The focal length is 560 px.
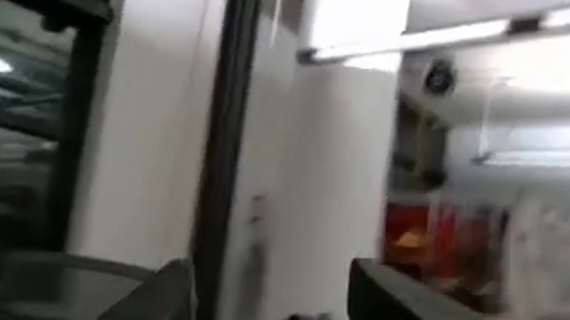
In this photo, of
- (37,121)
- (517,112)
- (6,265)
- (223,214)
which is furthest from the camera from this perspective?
(517,112)

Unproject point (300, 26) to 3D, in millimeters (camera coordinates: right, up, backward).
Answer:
(87, 879, -3758)

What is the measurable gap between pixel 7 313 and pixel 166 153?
2.235 metres

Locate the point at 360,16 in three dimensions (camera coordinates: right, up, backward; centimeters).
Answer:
(44.7, 87.9, -353.7)

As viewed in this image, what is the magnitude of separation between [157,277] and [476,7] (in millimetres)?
4281

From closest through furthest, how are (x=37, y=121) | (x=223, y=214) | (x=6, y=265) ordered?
1. (x=223, y=214)
2. (x=6, y=265)
3. (x=37, y=121)

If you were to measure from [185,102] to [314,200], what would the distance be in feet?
3.387

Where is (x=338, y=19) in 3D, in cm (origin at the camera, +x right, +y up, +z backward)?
(31.6, 87.1, -357.3)

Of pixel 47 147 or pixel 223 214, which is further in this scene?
pixel 47 147

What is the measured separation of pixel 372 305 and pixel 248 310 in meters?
3.561

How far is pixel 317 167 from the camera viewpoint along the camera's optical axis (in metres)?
3.500

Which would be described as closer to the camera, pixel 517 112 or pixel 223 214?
pixel 223 214

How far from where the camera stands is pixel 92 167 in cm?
310.0

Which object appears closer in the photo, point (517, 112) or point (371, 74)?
point (371, 74)

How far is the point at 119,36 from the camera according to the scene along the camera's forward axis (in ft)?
10.678

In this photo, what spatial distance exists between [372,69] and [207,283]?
3158 millimetres

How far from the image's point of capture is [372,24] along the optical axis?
3504 millimetres

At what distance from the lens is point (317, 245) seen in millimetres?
3398

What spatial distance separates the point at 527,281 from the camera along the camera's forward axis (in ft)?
12.945

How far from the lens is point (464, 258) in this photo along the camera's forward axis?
4294 mm

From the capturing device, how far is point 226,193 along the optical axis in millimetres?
583

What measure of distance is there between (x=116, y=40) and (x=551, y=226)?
307.7 centimetres

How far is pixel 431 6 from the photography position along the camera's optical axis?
13.394 feet
